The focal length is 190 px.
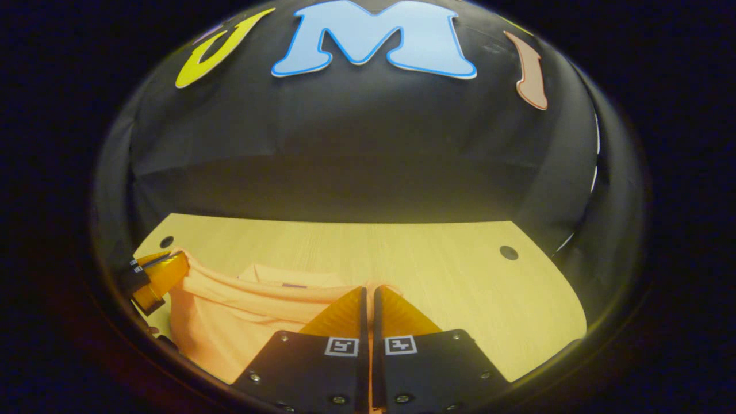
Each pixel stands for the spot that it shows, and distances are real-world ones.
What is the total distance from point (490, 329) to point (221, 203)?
59.3 cm

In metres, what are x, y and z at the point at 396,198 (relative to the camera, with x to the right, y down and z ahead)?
(0.056, -0.030, 0.363)

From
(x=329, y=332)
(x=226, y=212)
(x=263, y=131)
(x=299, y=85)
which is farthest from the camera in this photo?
(x=226, y=212)

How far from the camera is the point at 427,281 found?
0.261m

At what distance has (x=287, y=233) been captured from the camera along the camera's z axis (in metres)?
0.340

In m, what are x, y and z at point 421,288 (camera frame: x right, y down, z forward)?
(0.081, 0.132, 0.249)

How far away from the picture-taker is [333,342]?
62 mm

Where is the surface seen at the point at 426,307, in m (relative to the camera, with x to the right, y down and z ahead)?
(0.082, 0.154, 0.217)

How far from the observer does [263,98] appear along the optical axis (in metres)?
0.223

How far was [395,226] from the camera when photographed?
0.392 meters

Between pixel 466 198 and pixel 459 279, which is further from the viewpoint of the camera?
pixel 466 198

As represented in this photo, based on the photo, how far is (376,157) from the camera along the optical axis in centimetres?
30.8

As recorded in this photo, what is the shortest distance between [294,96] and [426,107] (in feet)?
0.734

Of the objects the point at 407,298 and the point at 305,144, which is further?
the point at 305,144

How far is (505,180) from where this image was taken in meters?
0.351

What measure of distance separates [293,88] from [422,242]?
402mm

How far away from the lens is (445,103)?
0.247 metres

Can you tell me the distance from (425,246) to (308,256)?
21.8 centimetres

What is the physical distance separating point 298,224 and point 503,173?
489 mm

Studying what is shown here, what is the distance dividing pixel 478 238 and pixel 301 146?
1.400 ft

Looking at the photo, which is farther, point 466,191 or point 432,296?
point 466,191

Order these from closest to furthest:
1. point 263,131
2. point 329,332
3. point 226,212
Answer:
point 329,332
point 263,131
point 226,212

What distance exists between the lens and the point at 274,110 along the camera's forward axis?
24.0 centimetres
